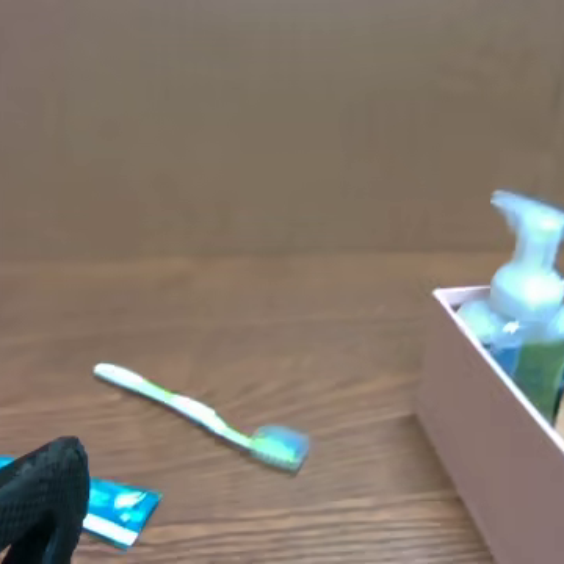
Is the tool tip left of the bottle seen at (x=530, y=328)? yes
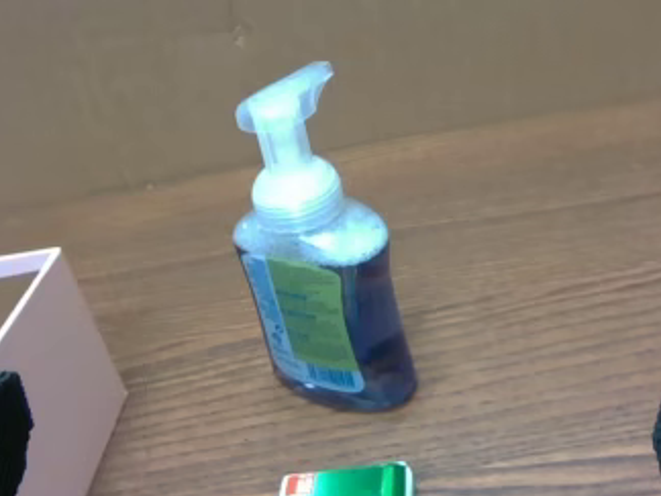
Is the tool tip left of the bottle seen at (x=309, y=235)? no
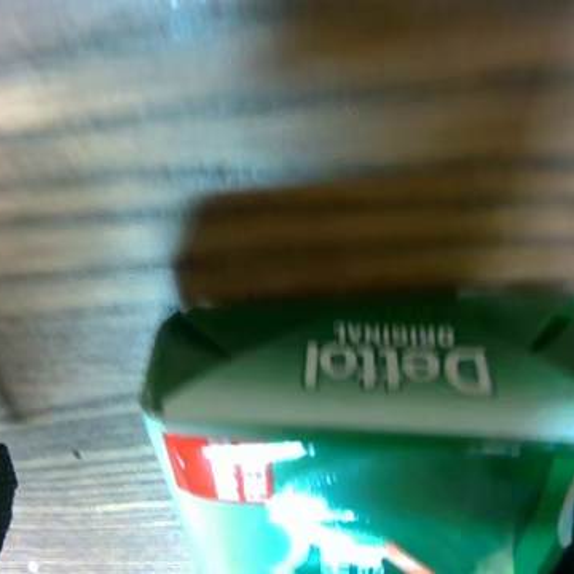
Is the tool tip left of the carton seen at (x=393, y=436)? yes
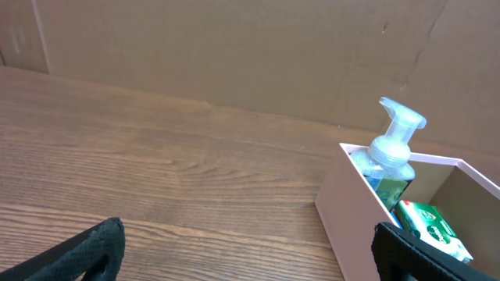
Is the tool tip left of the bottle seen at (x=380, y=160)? yes
